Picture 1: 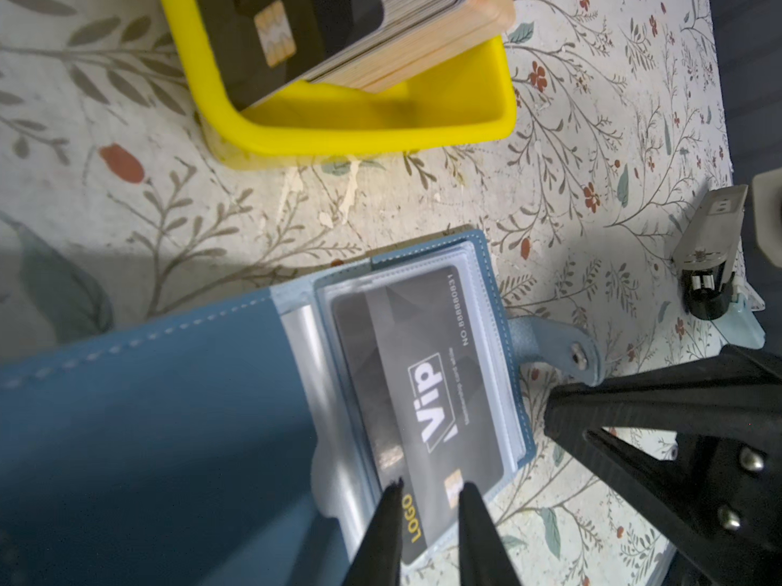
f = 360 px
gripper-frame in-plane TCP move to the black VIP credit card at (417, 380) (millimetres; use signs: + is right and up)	-3, +14
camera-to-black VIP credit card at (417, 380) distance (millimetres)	116
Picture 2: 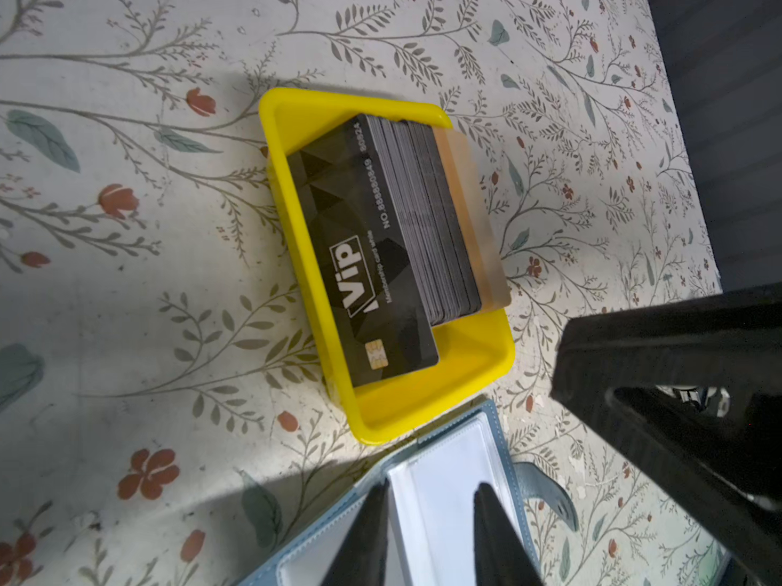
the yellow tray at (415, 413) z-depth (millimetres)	146
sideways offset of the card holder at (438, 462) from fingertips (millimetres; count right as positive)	+6
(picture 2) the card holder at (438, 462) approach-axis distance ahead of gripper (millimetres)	68
